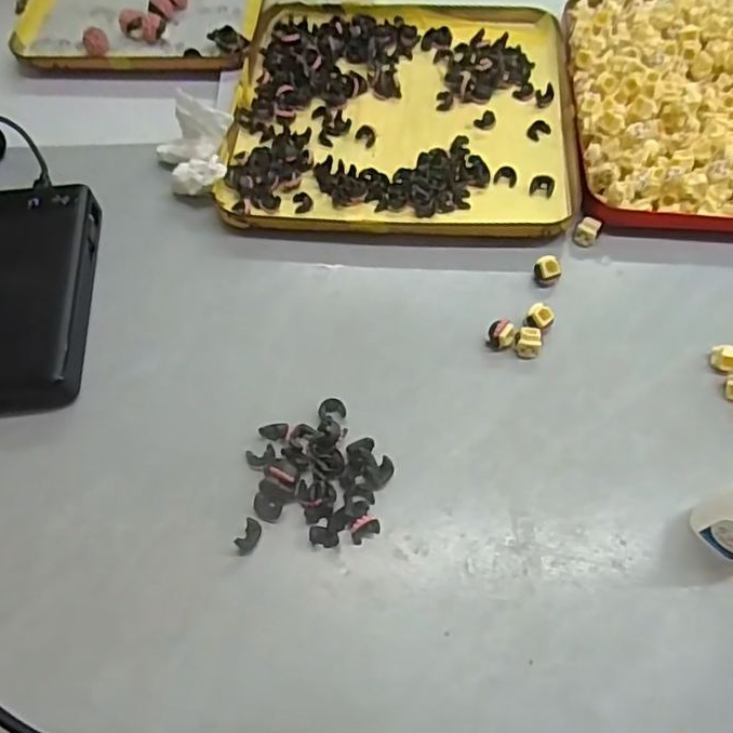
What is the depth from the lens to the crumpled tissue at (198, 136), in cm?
42.2
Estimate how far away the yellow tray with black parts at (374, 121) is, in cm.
45.4
